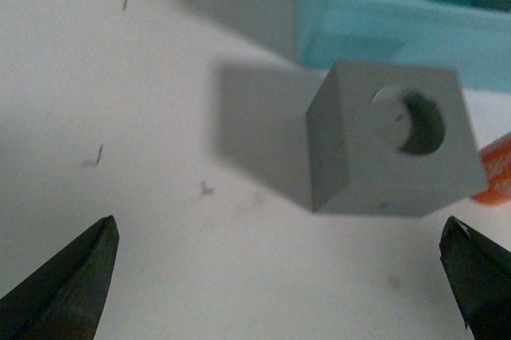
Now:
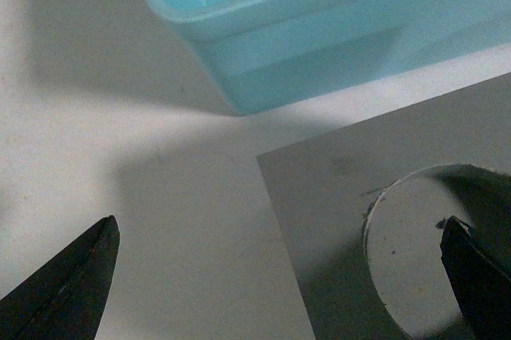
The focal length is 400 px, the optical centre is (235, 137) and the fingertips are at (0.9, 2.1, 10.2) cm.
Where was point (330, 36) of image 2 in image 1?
[378, 32]
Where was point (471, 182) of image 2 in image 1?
[415, 105]
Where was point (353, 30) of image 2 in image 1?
[388, 33]
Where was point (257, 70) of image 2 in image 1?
[336, 34]
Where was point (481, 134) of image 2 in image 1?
[427, 83]
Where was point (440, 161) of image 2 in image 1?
[408, 86]
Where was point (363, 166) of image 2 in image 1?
[378, 77]
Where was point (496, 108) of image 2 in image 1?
[436, 77]
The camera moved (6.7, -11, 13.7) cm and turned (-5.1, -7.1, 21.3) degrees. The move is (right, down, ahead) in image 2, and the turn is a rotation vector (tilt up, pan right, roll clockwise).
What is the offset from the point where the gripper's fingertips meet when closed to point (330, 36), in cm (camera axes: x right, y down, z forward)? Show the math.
Match in image 1: (378, 32)
Lens distortion: small
Without the rotation = (378, 32) rotated by (5.1, 7.1, -21.3) degrees = (382, -71)
Parallax in y = -71 - 36 = -107 px
Pixels from centre = -71 - 137 = -208 px
Depth = (focal length · move down - pixels from centre · move ahead) / parallax = (400 · (-11) - (-208) · 13.7) / (-107) = (-4400 - (-2849.6)) / (-107) = -1550.4 / (-107) = 14.5 cm
Right of the camera = (x - centre x) · depth / focal length = (330 - 235) · 14.5 / 400 = 3.4 cm
Down from the camera = (y - centre y) · depth / focal length = (36 - 137) · 14.5 / 400 = -3.7 cm
From the fingertips = (right, down, depth) - fingertips = (3.4, -3.7, 14.5) - (0.9, 2.1, 10.2) = (2.5, -5.8, 4.3) cm
Would closing now pinch that exact spot? no
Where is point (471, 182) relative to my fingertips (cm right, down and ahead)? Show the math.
Match in image 1: (415, 105)
Lens distortion: small
Without the rotation = (415, 105) rotated by (5.1, 7.1, -21.3) degrees = (448, -12)
Parallax in y = -12 - 182 = -194 px
Pixels from centre = -12 - 137 = -149 px
Depth = (focal length · move down - pixels from centre · move ahead) / parallax = (400 · (-11) - (-149) · 13.7) / (-194) = (-4400 - (-2041.3)) / (-194) = -2358.7 / (-194) = 12.2 cm
Right of the camera = (x - centre x) · depth / focal length = (471 - 235) · 12.2 / 400 = 7.2 cm
Down from the camera = (y - centre y) · depth / focal length = (182 - 137) · 12.2 / 400 = 1.4 cm
From the fingertips = (right, down, depth) - fingertips = (7.2, 1.4, 12.2) - (0.9, 2.1, 10.2) = (6.3, -0.7, 2.0) cm
Would closing now pinch that exact spot? no
